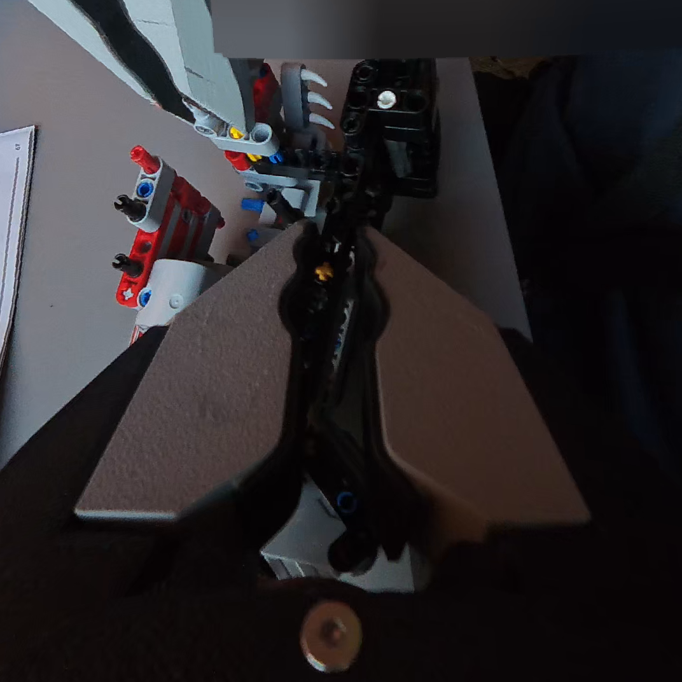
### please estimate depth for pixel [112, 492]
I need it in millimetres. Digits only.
70

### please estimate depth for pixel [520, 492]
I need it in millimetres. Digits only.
70

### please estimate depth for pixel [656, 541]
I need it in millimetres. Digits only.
66

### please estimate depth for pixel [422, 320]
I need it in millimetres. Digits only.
97

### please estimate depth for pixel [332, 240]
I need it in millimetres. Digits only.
139

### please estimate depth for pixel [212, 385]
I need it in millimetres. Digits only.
84

